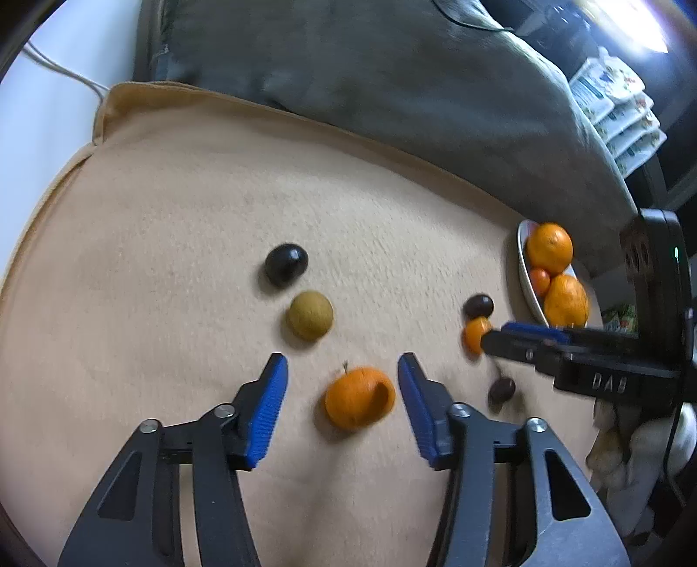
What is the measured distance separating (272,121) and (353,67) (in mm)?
91

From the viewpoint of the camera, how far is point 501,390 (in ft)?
0.578

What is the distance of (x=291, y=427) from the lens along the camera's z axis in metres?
0.129

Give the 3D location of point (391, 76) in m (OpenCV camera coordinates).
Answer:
(0.041, -0.179, 0.169)

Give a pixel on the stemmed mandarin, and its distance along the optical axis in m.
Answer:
[360, 397], 0.123 m

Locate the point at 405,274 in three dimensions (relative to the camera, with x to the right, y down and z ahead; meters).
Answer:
(0.048, -0.011, 0.200)

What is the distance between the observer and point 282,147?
207 millimetres

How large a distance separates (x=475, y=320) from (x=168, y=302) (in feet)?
0.713

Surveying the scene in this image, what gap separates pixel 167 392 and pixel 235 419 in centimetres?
7.4

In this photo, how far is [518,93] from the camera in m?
0.158

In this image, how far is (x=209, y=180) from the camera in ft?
0.557

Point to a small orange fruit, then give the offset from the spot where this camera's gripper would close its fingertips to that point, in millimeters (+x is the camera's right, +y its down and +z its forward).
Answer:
[473, 335], offset (103, 1, 58)

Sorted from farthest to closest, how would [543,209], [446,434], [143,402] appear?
[543,209], [143,402], [446,434]

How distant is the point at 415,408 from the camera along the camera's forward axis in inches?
3.51

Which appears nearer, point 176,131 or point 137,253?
point 137,253

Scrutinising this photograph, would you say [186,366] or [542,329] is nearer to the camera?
[186,366]

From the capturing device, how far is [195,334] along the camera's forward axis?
0.428 feet

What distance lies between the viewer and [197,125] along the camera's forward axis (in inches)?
7.16

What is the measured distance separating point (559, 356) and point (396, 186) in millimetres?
200
